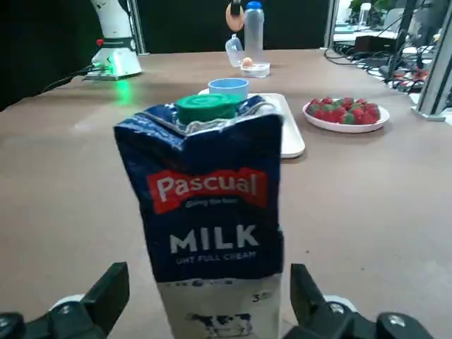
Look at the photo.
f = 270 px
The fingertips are 0.109 metres off the table.
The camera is 0.236 metres above the table.
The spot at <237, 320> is 0.082 metres above the table.
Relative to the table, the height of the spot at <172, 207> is 0.160 metres.
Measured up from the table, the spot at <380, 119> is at 0.018 metres.
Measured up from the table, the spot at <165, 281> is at 0.112 metres.
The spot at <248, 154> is 0.185 metres above the table.
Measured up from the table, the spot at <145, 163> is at 0.182 metres.
